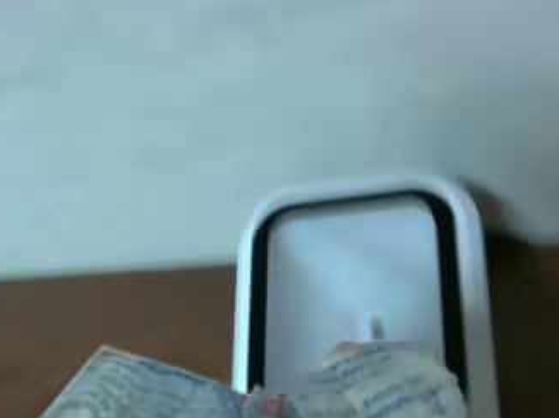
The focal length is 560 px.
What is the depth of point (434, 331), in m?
0.168
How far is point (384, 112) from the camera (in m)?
0.226
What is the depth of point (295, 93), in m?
0.228
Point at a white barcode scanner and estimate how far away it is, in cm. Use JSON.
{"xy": [357, 273], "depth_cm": 18.6}
